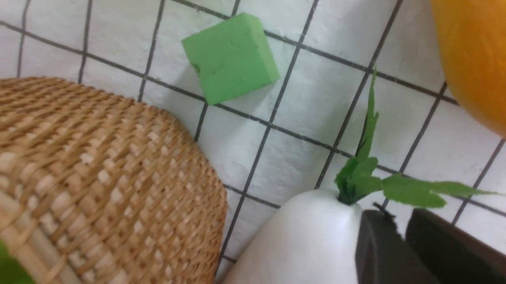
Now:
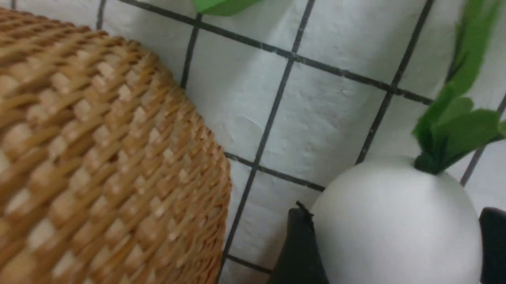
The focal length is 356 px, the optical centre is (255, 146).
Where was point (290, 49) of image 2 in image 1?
[268, 120]
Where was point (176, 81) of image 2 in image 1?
[191, 137]
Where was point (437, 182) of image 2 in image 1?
[349, 210]
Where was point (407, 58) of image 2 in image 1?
[342, 130]
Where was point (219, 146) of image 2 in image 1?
[219, 180]
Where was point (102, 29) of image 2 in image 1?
[142, 100]
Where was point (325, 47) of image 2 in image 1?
[290, 120]
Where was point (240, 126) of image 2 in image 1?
[234, 167]
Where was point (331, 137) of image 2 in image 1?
[294, 177]
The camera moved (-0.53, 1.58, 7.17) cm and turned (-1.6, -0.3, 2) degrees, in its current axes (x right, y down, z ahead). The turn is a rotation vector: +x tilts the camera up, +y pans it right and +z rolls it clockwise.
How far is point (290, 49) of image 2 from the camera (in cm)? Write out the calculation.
In image 1: (268, 120)
Lens distortion: small
Corrected for the turn = (268, 120) rotated by (1.6, 0.3, -2) degrees = (269, 110)
Shift in y = 110 - 49 = 61 px
Pixels from centre = 110 - 146 = -36 px
Depth = (focal length * move down - pixels from centre * move ahead) / shift = (356 * 1.58 - (-36) * 7.17) / 61 = (562.48 - (-258.12)) / 61 = 820.6 / 61 = 13.5 cm
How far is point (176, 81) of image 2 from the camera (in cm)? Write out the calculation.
In image 1: (191, 137)
Lens distortion: small
Corrected for the turn = (191, 137) rotated by (1.6, 0.3, -2) degrees = (192, 129)
Shift in y = 129 - 81 = 48 px
Pixels from centre = 129 - 146 = -17 px
Depth = (focal length * move down - pixels from centre * move ahead) / shift = (356 * 1.58 - (-17) * 7.17) / 48 = (562.48 - (-121.89)) / 48 = 684.37 / 48 = 14.3 cm
